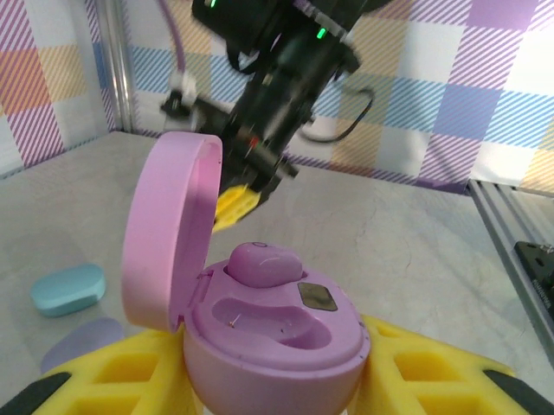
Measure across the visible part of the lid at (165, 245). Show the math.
Physical size: about 3.5 cm
Edge pixels: (148, 327), (189, 133)
Size in pixels = sqrt((189 - 148)^2 + (327 - 133)^2) = 198 px
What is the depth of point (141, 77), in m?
0.73
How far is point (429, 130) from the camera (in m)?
0.62
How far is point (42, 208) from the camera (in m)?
0.45
